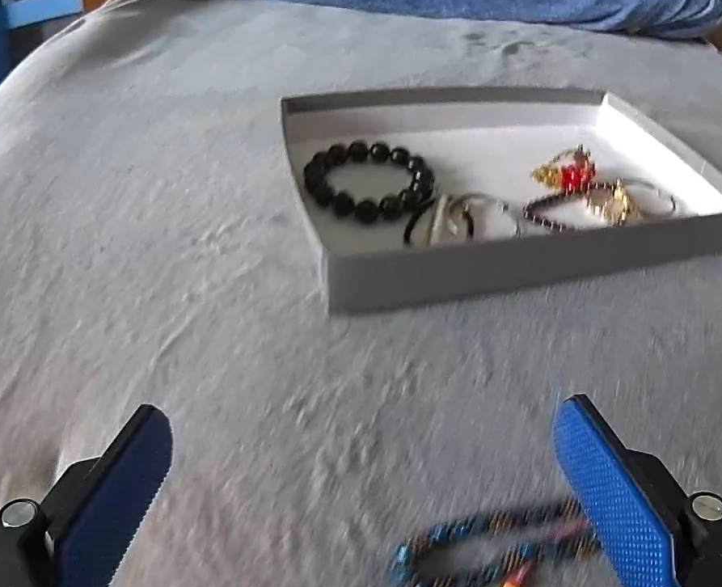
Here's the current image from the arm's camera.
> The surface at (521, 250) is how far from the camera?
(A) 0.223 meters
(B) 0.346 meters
(A) 0.223 meters
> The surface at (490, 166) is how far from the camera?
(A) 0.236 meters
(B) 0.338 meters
(B) 0.338 meters
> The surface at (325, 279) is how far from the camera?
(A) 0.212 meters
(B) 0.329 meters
(A) 0.212 meters
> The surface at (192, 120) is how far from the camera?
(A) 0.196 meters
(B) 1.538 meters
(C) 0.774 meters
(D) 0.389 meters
(D) 0.389 meters
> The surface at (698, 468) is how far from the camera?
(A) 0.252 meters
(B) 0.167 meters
(B) 0.167 meters
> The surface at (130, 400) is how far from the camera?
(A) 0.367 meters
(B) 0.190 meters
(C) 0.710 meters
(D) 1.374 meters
(B) 0.190 meters
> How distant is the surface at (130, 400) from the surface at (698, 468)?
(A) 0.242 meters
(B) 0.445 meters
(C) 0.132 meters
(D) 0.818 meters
(A) 0.242 meters
